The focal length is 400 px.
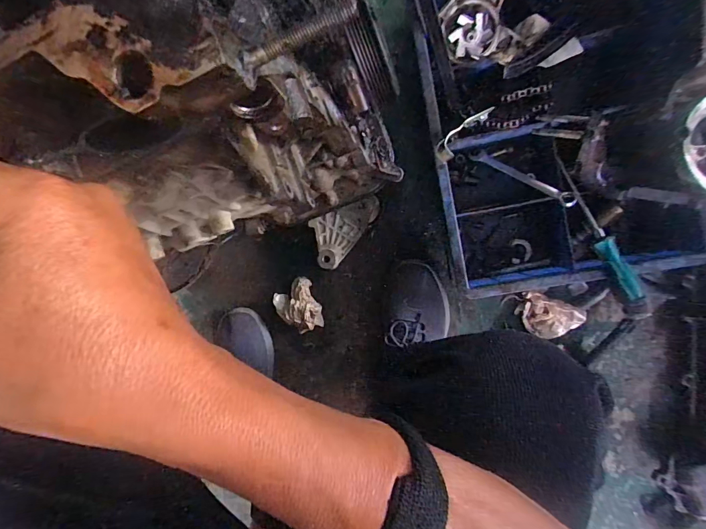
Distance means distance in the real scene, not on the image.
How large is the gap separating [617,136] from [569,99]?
0.077 metres

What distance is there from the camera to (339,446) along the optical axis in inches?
5.84

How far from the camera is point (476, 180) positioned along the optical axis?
586 millimetres

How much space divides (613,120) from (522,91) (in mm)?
117

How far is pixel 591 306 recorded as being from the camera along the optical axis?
587 millimetres

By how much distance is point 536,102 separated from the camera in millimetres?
520

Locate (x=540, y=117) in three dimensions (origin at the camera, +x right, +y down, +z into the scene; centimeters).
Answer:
(24.5, -19.2, 51.8)

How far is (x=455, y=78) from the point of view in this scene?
1.759 ft

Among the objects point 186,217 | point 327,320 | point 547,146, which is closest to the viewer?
point 186,217

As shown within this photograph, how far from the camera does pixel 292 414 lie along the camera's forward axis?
0.146 m

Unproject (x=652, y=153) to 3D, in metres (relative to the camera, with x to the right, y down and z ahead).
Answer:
(0.341, -0.127, 0.452)

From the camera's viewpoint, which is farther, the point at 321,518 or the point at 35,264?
the point at 321,518

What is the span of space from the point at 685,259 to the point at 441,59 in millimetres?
386

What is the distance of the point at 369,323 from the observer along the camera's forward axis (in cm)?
64.9

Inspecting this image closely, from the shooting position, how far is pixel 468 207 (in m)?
0.601

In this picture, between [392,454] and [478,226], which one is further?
[478,226]

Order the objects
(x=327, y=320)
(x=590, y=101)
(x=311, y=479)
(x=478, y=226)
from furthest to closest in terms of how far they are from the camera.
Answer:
(x=327, y=320) → (x=478, y=226) → (x=590, y=101) → (x=311, y=479)

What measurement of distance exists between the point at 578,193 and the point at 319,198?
0.335m

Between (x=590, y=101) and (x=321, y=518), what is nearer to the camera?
(x=321, y=518)

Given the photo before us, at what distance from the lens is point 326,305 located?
678 mm

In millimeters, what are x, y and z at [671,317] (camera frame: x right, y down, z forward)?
(476, 79, 592)

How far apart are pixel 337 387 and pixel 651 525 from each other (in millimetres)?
533

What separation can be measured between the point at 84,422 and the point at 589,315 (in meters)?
0.654
